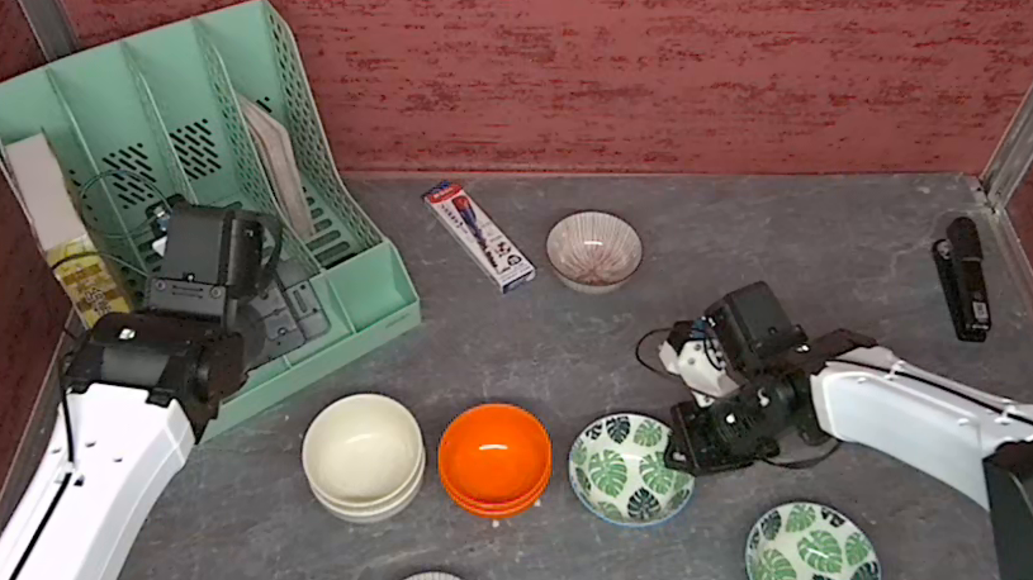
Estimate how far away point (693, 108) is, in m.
1.18
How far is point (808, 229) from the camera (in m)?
1.18
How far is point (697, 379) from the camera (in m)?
0.88
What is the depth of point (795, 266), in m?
1.15
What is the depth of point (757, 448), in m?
0.82
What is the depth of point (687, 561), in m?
0.91
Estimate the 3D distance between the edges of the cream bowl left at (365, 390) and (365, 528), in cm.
13.1
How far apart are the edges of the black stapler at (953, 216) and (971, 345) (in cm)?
16.3
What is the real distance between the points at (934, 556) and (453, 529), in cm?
48.2
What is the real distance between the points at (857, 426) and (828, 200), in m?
0.64
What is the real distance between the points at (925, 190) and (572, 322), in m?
0.53
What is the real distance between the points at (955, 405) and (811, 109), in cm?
68.4
